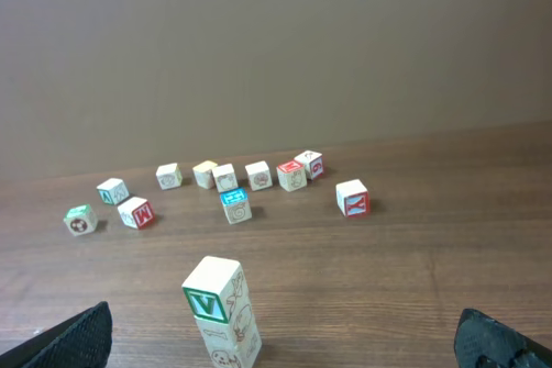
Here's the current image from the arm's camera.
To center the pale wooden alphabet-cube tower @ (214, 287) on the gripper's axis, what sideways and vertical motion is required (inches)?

2 in to the left, 3 in down.

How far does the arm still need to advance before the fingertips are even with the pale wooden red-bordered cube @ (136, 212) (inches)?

Approximately 14 in.

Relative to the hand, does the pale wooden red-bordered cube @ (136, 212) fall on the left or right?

Left.

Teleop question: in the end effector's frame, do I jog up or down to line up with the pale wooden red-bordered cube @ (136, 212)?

Down.

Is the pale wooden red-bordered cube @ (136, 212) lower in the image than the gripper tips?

No.

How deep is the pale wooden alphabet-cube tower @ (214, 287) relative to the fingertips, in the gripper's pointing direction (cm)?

Approximately 11 cm.

